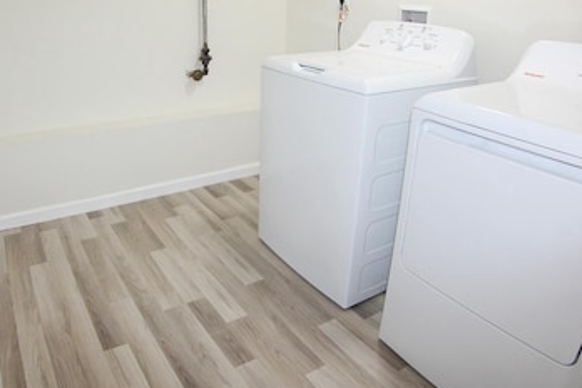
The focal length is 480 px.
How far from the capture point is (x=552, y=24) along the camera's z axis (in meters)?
2.03

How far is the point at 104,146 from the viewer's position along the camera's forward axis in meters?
2.76

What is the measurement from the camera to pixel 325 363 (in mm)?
1878

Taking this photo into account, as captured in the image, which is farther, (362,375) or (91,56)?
(91,56)

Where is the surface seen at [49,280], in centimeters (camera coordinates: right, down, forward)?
(-115, 41, 219)

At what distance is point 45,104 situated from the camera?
103 inches

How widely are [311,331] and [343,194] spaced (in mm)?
569

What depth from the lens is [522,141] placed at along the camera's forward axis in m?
1.39

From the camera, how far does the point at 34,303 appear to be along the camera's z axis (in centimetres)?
202

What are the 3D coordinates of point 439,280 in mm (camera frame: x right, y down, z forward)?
(478, 275, 1700)

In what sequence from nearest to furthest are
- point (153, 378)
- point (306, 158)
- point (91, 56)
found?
point (153, 378) < point (306, 158) < point (91, 56)

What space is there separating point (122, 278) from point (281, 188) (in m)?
0.87

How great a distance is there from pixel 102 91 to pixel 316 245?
165 centimetres

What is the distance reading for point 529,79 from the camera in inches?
70.5

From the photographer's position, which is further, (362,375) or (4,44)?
(4,44)

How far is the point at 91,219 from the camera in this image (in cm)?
273

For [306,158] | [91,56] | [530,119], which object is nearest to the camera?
[530,119]

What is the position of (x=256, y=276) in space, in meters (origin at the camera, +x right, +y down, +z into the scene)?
(-0.18, 0.39, 2.34)

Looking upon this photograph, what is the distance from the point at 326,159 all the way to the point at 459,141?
0.61 meters

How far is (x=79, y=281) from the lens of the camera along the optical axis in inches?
86.2

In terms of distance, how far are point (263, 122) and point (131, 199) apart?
1.16 metres

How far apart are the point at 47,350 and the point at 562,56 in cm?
217
